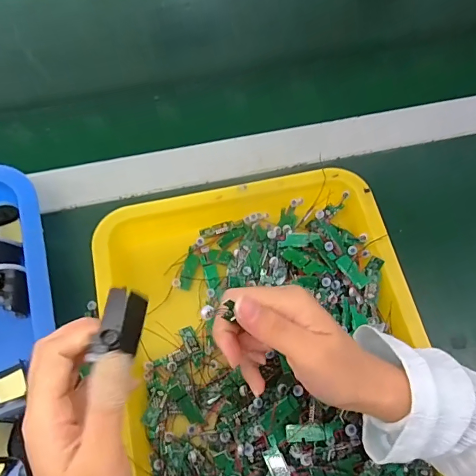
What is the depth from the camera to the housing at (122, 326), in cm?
22.6
